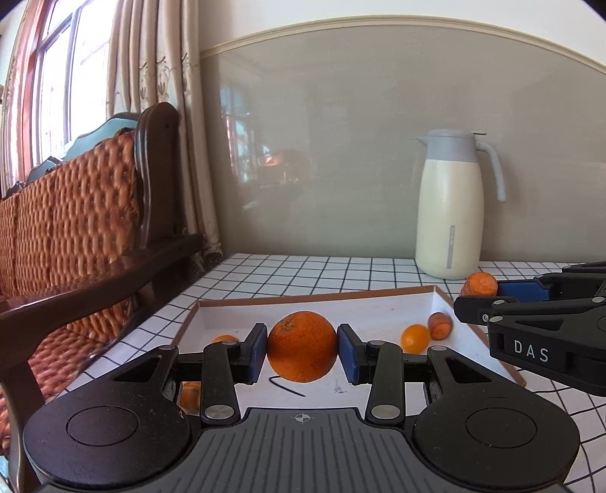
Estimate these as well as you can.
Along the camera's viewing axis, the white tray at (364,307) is 373mm out.
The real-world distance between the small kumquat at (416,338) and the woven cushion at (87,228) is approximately 770mm.
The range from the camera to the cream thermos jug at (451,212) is 441mm.
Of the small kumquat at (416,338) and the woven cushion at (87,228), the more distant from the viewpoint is the woven cushion.
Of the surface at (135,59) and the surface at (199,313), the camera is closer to the surface at (199,313).
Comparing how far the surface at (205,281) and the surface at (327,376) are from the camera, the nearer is the surface at (327,376).
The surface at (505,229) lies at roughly 539mm from the camera.
